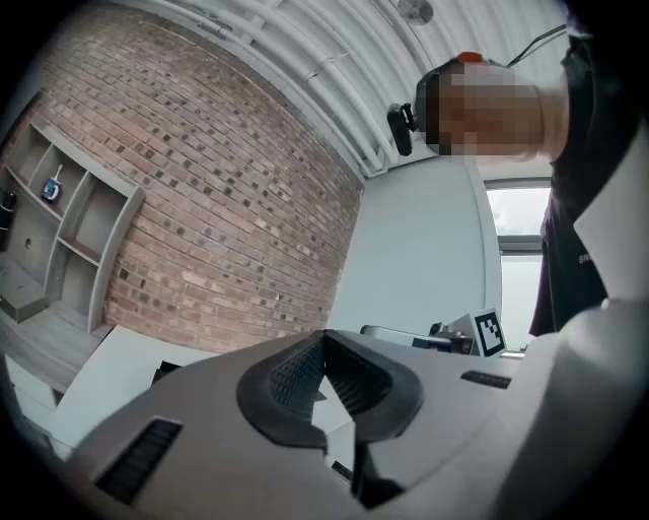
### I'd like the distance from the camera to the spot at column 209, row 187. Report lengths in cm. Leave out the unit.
63.0

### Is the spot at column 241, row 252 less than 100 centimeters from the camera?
yes

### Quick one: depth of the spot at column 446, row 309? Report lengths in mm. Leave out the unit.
785

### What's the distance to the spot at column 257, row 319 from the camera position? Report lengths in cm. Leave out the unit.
82.0

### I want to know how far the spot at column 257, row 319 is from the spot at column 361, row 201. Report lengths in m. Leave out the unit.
1.476

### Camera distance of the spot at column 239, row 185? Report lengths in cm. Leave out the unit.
73.9

